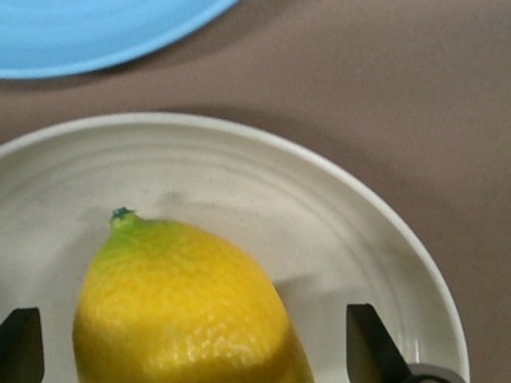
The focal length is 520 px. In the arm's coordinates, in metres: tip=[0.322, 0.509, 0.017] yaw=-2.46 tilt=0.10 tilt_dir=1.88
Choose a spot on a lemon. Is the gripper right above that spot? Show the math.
Lemon: at (194, 338)
Where the gripper would land: (196, 312)
Error right in the picture ≈ 0.003 m
Error up in the picture ≈ 0.015 m, after correcting for the viewing angle (in raw pixels, the point is below the landing spot)
Picture right, in the arm's axes = (cos(yaw), sin(yaw)) = (cos(-2.46), sin(-2.46)) = (-0.777, -0.630)
Picture up, in the arm's axes = (-sin(yaw), cos(yaw)) = (0.630, -0.777)
Move = error right × picture right + error up × picture up = 0.003 × (-0.777, -0.630) + 0.015 × (0.630, -0.777) = (0.007, -0.014) m
Target = tip + move = (0.322, 0.509) + (0.007, -0.014) = (0.329, 0.495) m
Distance to move = √(0.007² + (-0.014)²) = 0.016 m
Lined up (within 0.02 m)? 0.016 < 0.02, so yes
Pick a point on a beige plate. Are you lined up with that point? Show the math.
Beige plate: at (374, 230)
Where the gripper would land: (196, 312)
Error right in the picture ≈ 0.055 m
Error up in the picture ≈ 0.029 m
Picture right, in the arm's axes = (cos(yaw), sin(yaw)) = (cos(-2.46), sin(-2.46)) = (-0.777, -0.630)
Picture up, in the arm's axes = (-sin(yaw), cos(yaw)) = (0.630, -0.777)
Move = error right × picture right + error up × picture up = 0.055 × (-0.777, -0.630) + 0.029 × (0.630, -0.777) = (-0.024, -0.057) m
Target = tip + move = (0.322, 0.509) + (-0.024, -0.057) = (0.298, 0.452) m
Distance to move = √((-0.024)² + (-0.057)²) = 0.062 m
Lined up (within 0.02 m)? 0.062 ≥ 0.02, so no
